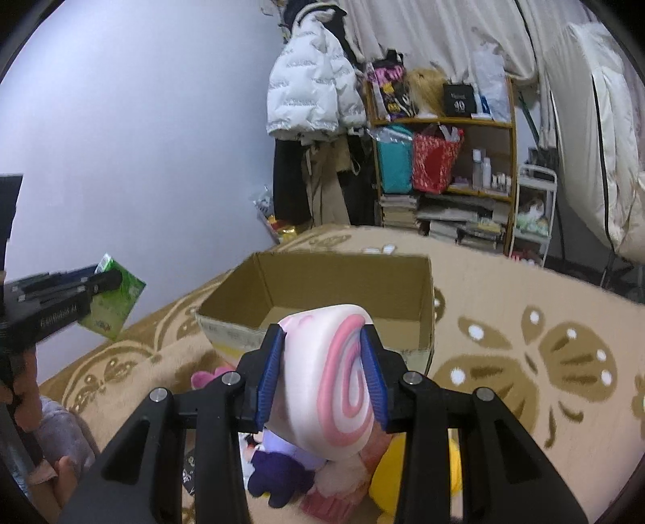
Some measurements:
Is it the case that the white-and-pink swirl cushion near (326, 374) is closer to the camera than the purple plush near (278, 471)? yes
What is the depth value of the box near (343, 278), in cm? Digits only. 32.8
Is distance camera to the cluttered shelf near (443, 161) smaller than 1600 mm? yes
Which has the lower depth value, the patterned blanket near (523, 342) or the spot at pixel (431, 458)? spot at pixel (431, 458)
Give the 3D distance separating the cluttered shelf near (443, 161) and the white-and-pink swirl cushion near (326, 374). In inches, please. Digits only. 41.6
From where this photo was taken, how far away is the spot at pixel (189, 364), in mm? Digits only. 318
